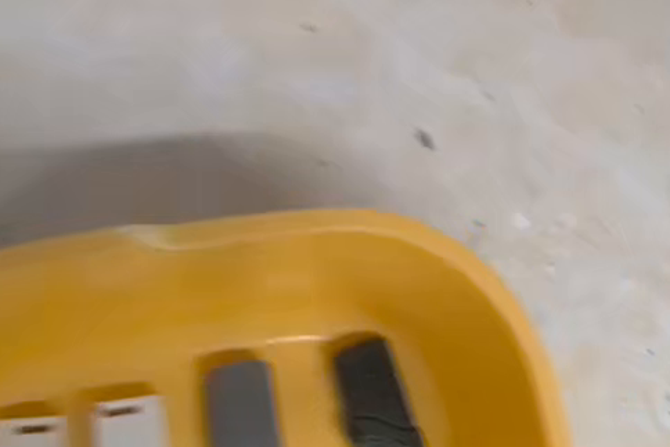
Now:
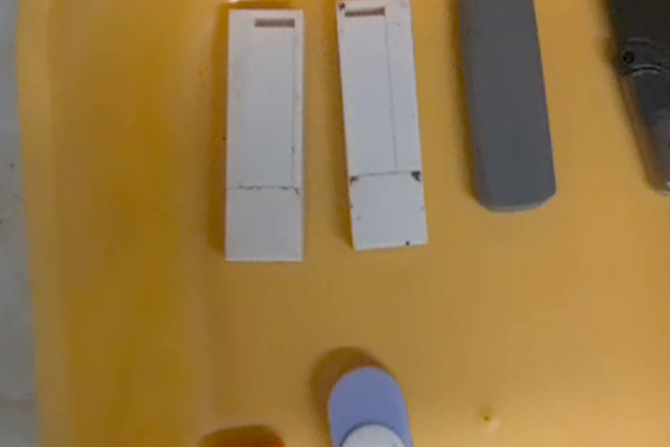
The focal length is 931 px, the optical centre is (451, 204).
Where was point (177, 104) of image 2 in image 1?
out of view
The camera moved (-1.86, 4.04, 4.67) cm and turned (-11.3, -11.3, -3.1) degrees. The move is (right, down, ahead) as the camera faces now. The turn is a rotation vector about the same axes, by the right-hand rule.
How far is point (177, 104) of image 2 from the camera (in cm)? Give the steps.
Same point in image 1: out of view, so can't triangulate
Depth by eye ≈ 22.0 cm
